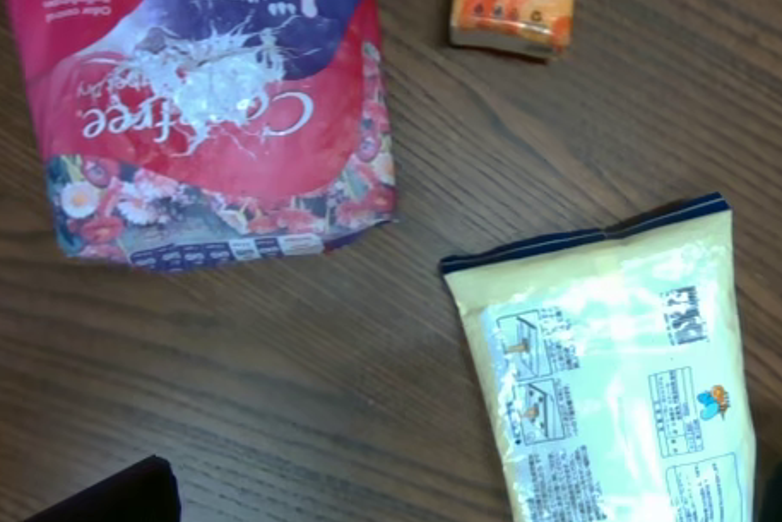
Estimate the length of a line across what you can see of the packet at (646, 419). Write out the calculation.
Actual size ≈ 12.0 cm
Endpoints: (498, 454), (746, 396)
Size in pixels = √((746 - 498)² + (454 - 396)²) = 255 px
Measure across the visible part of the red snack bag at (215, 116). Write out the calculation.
Actual size ≈ 12.7 cm
Endpoints: (36, 134), (385, 100)
Size in pixels = √((385 - 36)² + (134 - 100)²) = 351 px
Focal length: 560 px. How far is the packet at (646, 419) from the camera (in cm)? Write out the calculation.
Distance = focal length · actual size / size in pixels = 560 · 12.0 / 255 = 26.4 cm
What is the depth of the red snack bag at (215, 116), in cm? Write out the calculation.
Distance = focal length · actual size / size in pixels = 560 · 12.7 / 351 = 20.3 cm
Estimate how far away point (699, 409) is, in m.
0.256
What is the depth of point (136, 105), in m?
0.195
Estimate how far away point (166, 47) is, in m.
0.196
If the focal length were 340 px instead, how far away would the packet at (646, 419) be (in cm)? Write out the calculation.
Distance = focal length · actual size / size in pixels = 340 · 12.0 / 255 = 16.0 cm
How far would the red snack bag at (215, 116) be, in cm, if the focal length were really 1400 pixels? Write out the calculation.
Distance = focal length · actual size / size in pixels = 1400 · 12.7 / 351 = 50.7 cm
